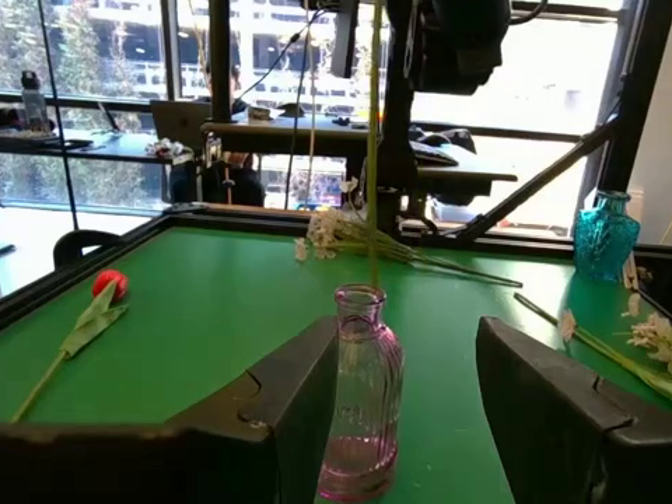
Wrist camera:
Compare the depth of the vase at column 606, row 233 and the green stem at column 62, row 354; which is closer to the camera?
The green stem
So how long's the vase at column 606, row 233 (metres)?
0.130 m
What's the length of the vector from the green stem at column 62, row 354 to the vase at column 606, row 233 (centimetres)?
69.1 cm
